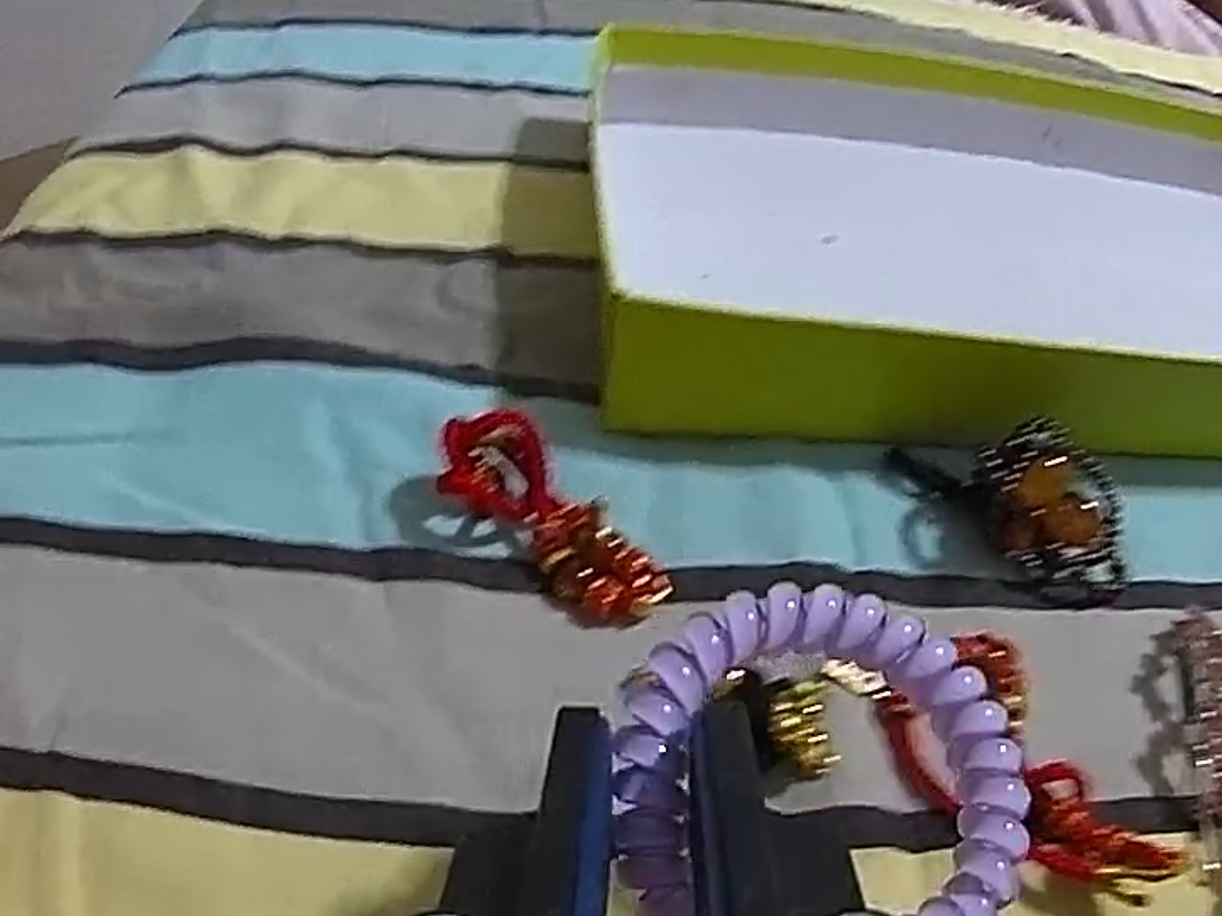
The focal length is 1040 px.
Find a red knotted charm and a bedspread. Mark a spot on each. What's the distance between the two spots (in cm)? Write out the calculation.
Red knotted charm: at (550, 516), depth ≈ 19.3 cm
Bedspread: at (36, 827), depth ≈ 14.1 cm
Gap across the image ≈ 9.5 cm
Depth gap = 19.3 - 14.1 = 5.2 cm
Distance = sqrt(gap across the image^2 + depth gap^2) = sqrt(9.5^2 + 5.2^2) = 10.8 cm
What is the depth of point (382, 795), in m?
0.156
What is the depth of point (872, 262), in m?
0.274
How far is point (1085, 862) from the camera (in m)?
0.151
